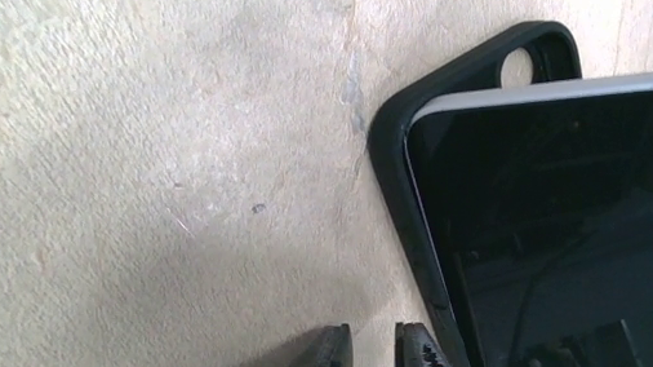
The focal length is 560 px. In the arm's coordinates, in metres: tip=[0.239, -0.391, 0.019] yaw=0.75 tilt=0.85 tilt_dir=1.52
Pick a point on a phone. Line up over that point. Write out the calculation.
Phone: at (562, 168)
Spot straight below the gripper: (354, 323)
Gap right in the image ≈ 0.037 m
Gap up in the image ≈ 0.045 m
Image right, in the arm's axes = (cos(yaw), sin(yaw)) = (cos(0.75), sin(0.75)) = (0.732, 0.682)
Image up, in the arm's axes = (-sin(yaw), cos(yaw)) = (-0.682, 0.732)
Move = gap right * image right + gap up * image up = 0.037 * (0.732, 0.682) + 0.045 * (-0.682, 0.732) = (-0.004, 0.058) m
Target = tip + move = (0.239, -0.391) + (-0.004, 0.058) = (0.235, -0.333) m
Distance to move = sqrt((-0.004)^2 + 0.058^2) = 0.058 m
Already lined up (within 0.02 m)? 0.058 >= 0.02, so no
